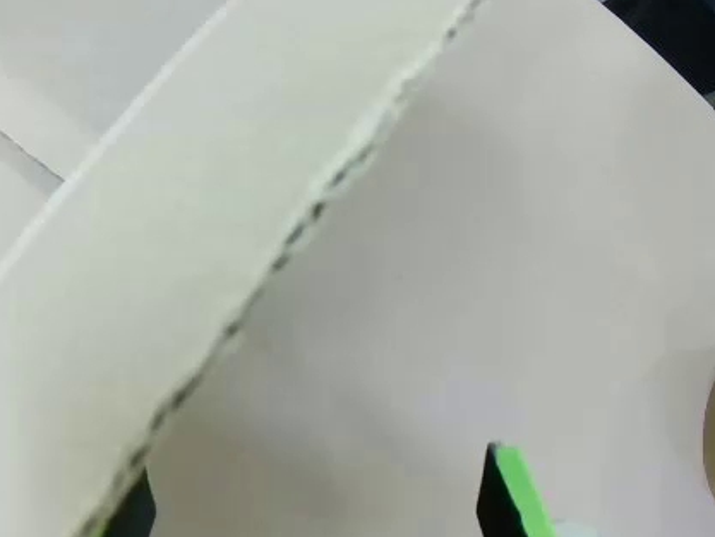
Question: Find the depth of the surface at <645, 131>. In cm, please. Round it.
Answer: Estimated at 32cm.

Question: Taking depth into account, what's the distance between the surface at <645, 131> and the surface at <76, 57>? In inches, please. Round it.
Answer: My estimate is 12in.

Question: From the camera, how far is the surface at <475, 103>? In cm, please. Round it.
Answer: Looks like 30cm.

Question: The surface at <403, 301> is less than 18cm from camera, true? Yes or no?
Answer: no

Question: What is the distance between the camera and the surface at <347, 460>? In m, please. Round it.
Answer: I'd say 0.25m.

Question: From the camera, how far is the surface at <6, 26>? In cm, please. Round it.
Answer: The camera is 25cm from the surface at <6, 26>.

